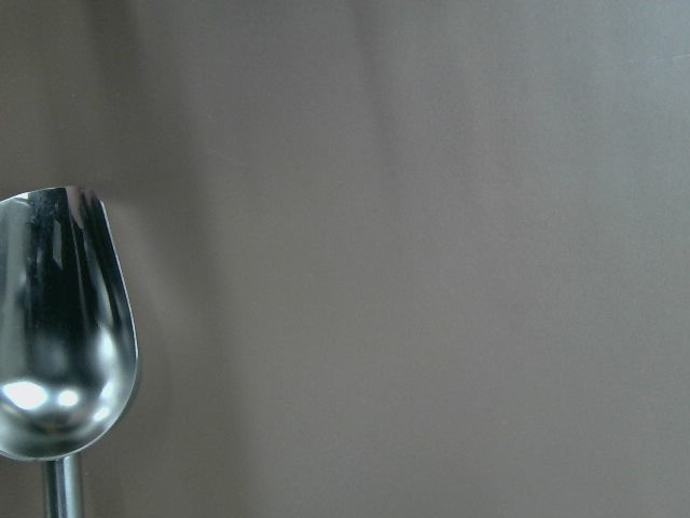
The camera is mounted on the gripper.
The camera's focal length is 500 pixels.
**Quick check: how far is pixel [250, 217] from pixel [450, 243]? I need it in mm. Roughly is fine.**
123 millimetres.

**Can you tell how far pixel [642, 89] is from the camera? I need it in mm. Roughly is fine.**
305 millimetres.

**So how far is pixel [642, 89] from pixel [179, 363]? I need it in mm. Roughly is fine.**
331 millimetres.

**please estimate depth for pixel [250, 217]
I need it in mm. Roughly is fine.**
302 millimetres.

